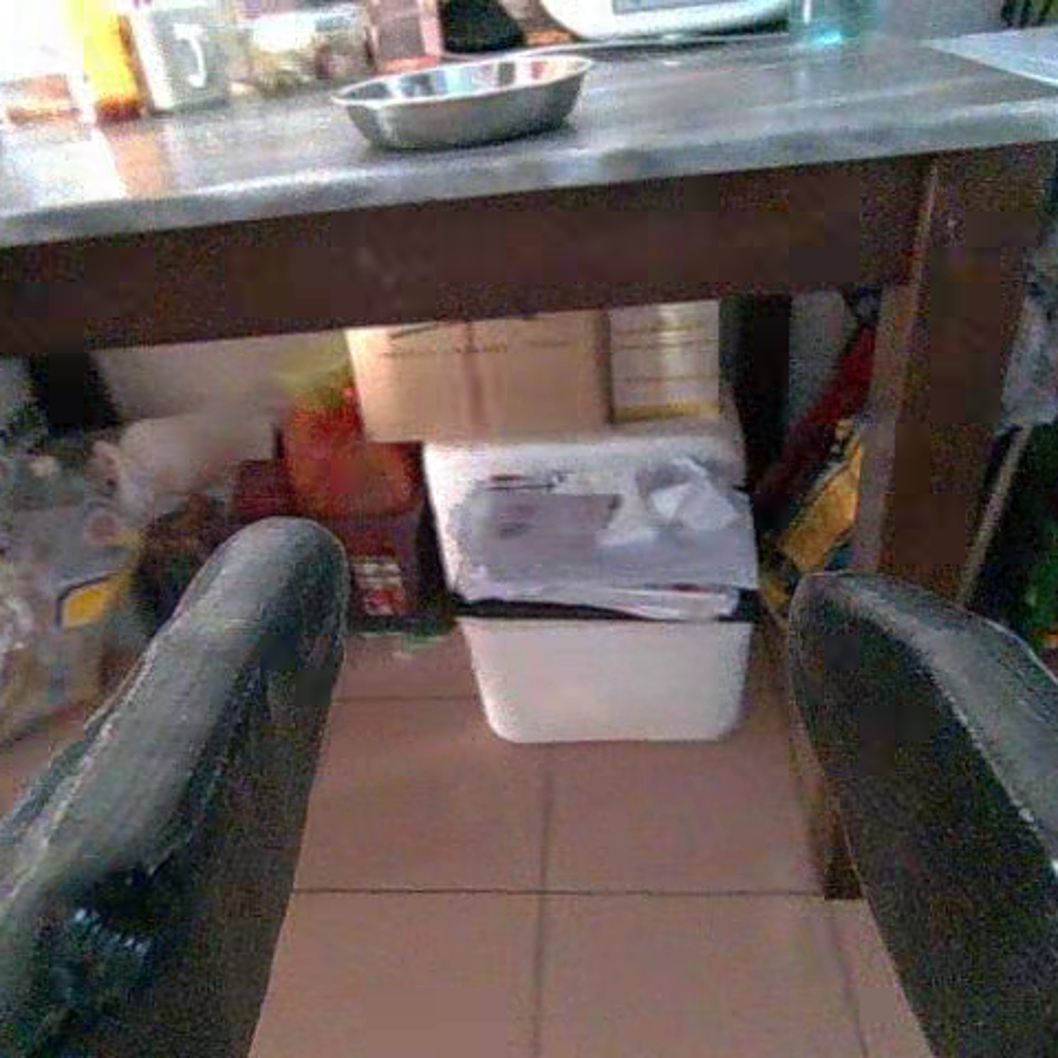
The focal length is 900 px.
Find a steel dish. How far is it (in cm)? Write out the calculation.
Pixel: (463, 100)
Edges: (349, 117), (581, 88)
Apparent size = √((581 − 349)² + (117 − 88)²) = 234 px
Physical size ≈ 13.3 cm
Distance = focal length × physical size ÷ apparent size = 900 × 13.3 ÷ 234 = 51.2 cm
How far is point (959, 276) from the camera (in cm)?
51.1
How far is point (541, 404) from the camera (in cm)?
108.5
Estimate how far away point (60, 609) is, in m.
1.117
